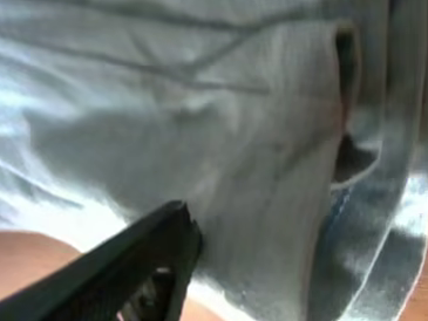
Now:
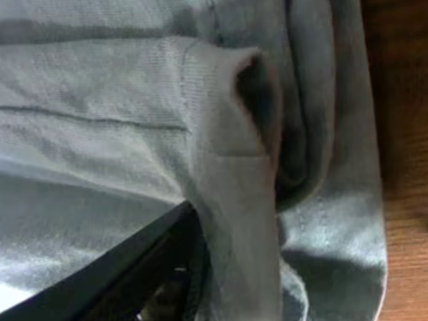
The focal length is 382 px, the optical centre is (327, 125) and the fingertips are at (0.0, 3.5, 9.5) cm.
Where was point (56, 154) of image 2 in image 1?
[163, 106]
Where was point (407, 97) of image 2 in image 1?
out of view
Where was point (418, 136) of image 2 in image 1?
out of view
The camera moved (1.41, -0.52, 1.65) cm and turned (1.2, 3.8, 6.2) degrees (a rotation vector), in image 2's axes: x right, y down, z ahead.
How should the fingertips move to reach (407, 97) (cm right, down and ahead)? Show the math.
Same point in image 1: out of view, so can't triangulate
Depth by eye ≈ 8.1 cm
Right of the camera = (x − centre x) × depth ÷ focal length = (407 − 327) × 8.1 ÷ 382 = 1.7 cm
Down from the camera = (y − centre y) × depth ÷ focal length = (97 − 125) × 8.1 ÷ 382 = -0.6 cm
Offset = (right, down, depth) − fingertips = (1.7, -0.6, 8.1) − (0.0, 3.5, 9.5) = (1.7, -4.1, -1.4) cm
Between the fingers? no
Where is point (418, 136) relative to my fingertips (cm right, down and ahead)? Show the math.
Same point in image 1: out of view, so can't triangulate
Depth by eye ≈ 8.5 cm
Right of the camera = (x − centre x) × depth ÷ focal length = (418 − 327) × 8.5 ÷ 382 = 2.0 cm
Down from the camera = (y − centre y) × depth ÷ focal length = (136 − 125) × 8.5 ÷ 382 = 0.2 cm
Offset = (right, down, depth) − fingertips = (2.0, 0.2, 8.5) − (0.0, 3.5, 9.5) = (2.0, -3.3, -1.0) cm
Between the fingers? no
